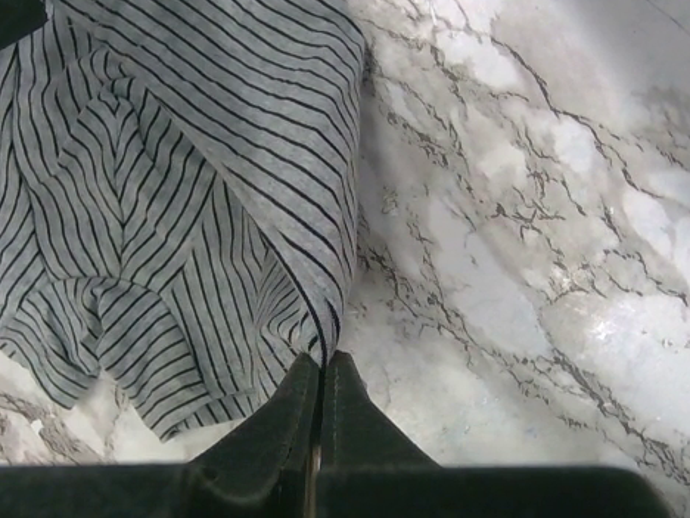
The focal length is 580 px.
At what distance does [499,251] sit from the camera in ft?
0.740

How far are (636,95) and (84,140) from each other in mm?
215

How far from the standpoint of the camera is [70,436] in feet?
0.902

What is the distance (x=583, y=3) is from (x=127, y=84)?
173 mm

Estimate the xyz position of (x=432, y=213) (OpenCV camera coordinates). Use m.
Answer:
(0.034, -0.018, 0.228)

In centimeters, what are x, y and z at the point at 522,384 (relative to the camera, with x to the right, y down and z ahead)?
(7.2, 5.1, 23.2)

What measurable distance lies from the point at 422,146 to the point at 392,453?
0.531 ft

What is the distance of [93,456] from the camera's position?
274 mm

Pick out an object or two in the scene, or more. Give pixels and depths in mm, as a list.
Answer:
- underwear (173, 182): 238 mm

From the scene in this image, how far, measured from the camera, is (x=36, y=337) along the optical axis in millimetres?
259

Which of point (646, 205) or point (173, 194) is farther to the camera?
point (173, 194)

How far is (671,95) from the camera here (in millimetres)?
206

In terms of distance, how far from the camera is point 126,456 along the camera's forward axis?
271mm

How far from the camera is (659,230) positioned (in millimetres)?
214

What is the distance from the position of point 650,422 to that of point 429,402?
0.088 metres

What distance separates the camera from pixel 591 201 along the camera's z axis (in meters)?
0.216

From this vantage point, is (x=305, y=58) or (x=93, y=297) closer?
(x=305, y=58)

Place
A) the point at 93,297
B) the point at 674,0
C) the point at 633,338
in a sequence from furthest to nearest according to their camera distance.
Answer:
the point at 93,297 → the point at 633,338 → the point at 674,0
